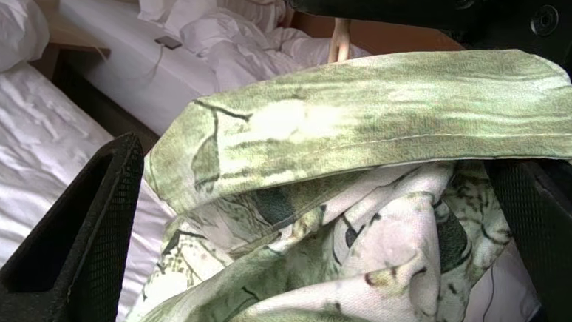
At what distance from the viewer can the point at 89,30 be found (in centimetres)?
183.1

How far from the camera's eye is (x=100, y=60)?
5.958 feet

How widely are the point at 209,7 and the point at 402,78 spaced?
190.3cm

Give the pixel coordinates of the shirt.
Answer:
[358, 113]

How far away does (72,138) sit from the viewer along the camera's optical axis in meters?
0.889

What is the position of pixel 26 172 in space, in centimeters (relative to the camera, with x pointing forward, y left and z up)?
(73.4, 41.4, -1.9)

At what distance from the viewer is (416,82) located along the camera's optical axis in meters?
0.130

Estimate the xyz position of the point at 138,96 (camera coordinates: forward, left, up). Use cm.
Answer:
(175.2, 55.5, 24.1)

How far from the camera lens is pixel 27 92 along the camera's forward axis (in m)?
0.968

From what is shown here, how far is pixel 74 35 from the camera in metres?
1.727

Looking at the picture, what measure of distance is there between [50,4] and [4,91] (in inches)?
47.70

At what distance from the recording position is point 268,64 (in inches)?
68.54

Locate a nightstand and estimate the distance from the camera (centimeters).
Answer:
[70, 39], 167.1 centimeters

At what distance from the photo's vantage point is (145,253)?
68.9 centimetres
